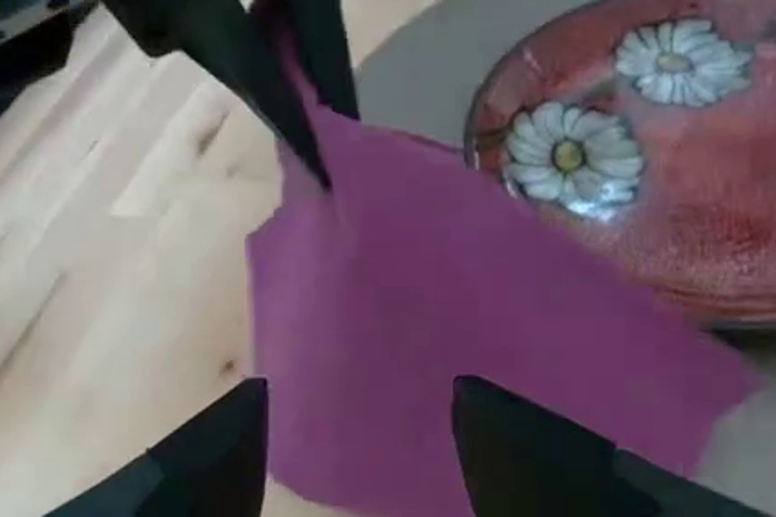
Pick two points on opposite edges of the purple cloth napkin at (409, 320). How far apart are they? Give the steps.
Real size ≈ 11.1 cm
Endpoints: (285, 485), (506, 194)
Size in pixels = sqrt((506 - 285)^2 + (485 - 194)^2) = 365 px
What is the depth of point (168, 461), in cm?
7.1
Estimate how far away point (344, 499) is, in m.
0.19
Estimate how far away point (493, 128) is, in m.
0.30
